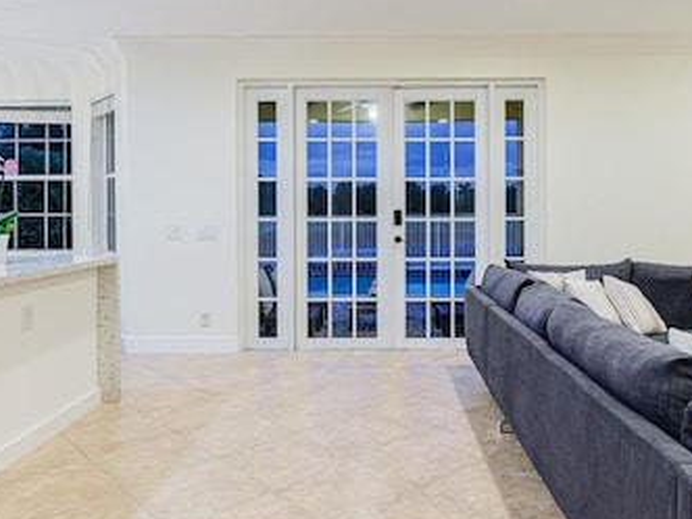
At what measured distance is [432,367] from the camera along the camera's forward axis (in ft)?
14.3

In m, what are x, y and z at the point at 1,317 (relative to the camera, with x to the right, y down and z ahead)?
(-1.62, 0.26, 2.86)

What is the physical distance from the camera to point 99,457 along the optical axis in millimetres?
2939

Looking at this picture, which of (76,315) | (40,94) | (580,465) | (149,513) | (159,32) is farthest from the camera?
(40,94)

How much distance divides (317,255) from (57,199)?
2.79 m

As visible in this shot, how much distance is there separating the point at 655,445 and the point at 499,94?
3.93 m

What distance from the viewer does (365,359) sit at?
4649 millimetres

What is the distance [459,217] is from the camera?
4.80 m

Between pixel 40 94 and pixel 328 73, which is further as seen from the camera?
pixel 40 94

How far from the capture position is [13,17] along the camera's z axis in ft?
13.8

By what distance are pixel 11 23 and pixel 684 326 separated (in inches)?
209

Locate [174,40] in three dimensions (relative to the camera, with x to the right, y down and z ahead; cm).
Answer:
(-139, -180, 467)

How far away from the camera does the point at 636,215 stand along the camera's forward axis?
15.0 ft

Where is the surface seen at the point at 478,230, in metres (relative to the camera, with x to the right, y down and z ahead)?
(1.15, -0.26, 4.80)

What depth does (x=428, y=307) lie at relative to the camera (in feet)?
16.1

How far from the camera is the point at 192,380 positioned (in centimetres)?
417

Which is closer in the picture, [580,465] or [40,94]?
[580,465]

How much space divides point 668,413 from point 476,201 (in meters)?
3.56

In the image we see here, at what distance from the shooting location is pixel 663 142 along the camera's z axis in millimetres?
4491

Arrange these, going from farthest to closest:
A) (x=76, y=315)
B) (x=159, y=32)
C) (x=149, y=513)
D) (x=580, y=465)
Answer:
(x=159, y=32)
(x=76, y=315)
(x=149, y=513)
(x=580, y=465)

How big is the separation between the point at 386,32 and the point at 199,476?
339 centimetres

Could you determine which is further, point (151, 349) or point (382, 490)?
point (151, 349)

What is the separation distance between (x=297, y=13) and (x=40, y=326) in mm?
2595
